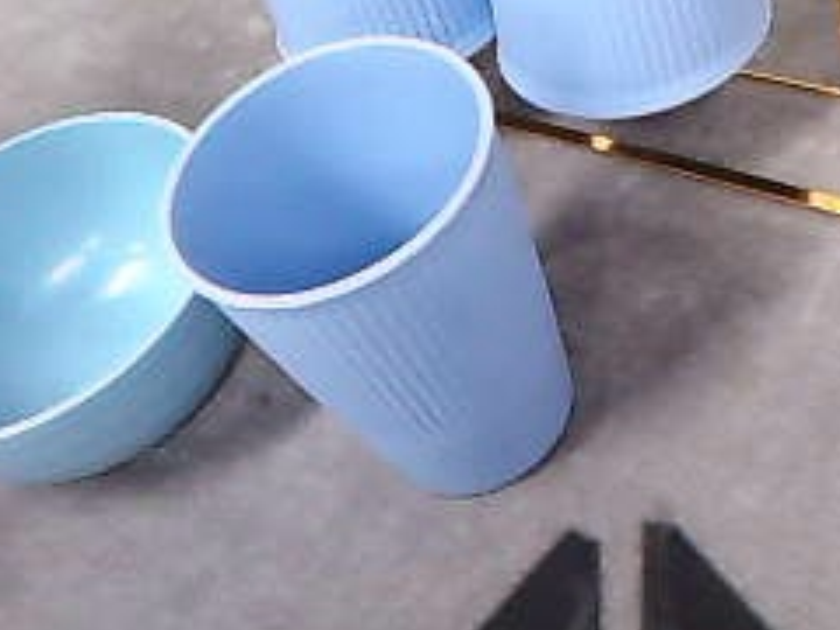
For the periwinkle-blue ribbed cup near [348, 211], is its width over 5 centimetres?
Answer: Yes.
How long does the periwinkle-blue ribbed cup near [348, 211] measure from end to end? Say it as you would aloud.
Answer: Twelve centimetres.
